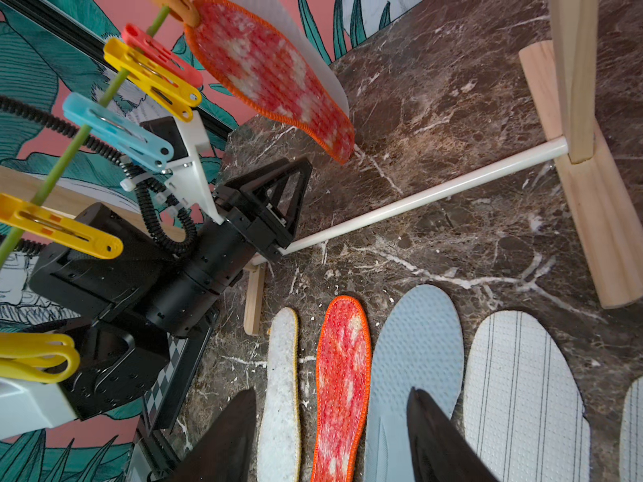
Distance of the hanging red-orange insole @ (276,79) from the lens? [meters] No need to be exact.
0.26 meters

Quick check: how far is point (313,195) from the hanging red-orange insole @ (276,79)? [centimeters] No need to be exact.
19 centimeters

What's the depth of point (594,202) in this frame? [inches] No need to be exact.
7 inches

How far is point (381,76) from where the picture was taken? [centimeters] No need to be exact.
40 centimeters

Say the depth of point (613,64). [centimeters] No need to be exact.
21 centimeters

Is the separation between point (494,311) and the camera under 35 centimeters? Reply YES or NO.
YES

